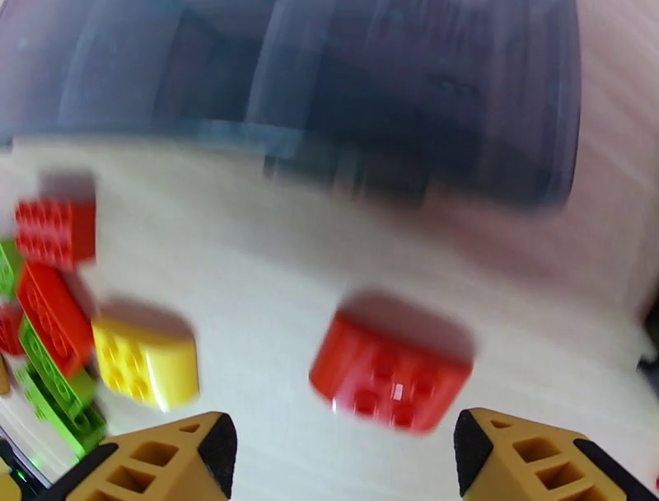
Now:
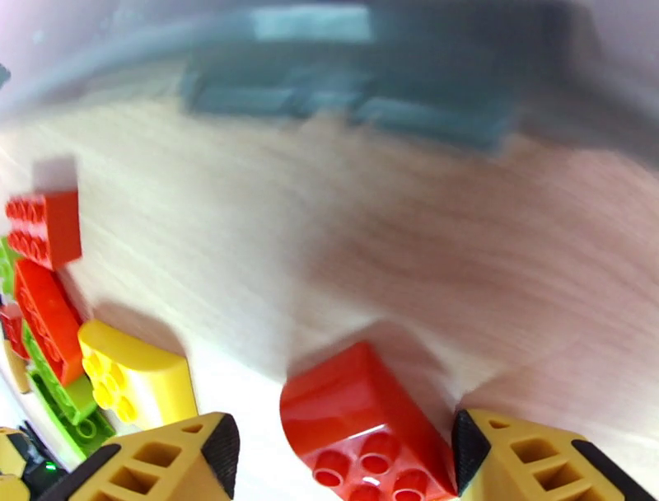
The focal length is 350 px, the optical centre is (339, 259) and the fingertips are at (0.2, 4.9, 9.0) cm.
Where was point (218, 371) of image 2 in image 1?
[227, 352]
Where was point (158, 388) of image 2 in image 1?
[170, 370]
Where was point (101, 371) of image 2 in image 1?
[117, 356]
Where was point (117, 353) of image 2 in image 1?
[134, 339]
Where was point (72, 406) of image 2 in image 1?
[70, 399]
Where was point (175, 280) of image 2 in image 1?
[189, 277]
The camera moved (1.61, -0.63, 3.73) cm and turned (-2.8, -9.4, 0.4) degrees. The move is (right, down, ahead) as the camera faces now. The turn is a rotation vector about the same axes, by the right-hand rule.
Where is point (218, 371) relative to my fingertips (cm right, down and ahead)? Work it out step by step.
Same point in image 1: (227, 352)
Lens distortion: small
With the camera's turn undone = (227, 352) rotated by (2.8, 9.4, -0.4) degrees = (289, 331)
Disparity in x = 289 - 218 = 71 px
Pixels from centre = 289 - 339 = -50 px
Depth = (focal length * move right - pixels from centre * move ahead) / disparity = (350 * 1.61 - (-50) * 3.73) / 71 = (563.5 - (-186.5)) / 71 = 750 / 71 = 10.6 cm
Right of the camera ≈ -4.0 cm
Down from the camera ≈ 3.7 cm
From the fingertips = (right, down, depth) - fingertips = (-4.0, 3.7, 10.6) - (0.2, 4.9, 9.0) = (-4.2, -1.2, 1.6) cm
Between the fingers? no
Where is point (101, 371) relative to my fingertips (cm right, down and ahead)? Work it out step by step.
Same point in image 1: (117, 356)
Lens distortion: too large to triangulate
Estimated depth ≈ 10.8 cm
Right of the camera ≈ -9.6 cm
Down from the camera ≈ 4.5 cm
From the fingertips = (right, down, depth) - fingertips = (-9.6, 4.5, 10.8) - (0.2, 4.9, 9.0) = (-9.8, -0.4, 1.8) cm
Between the fingers? no
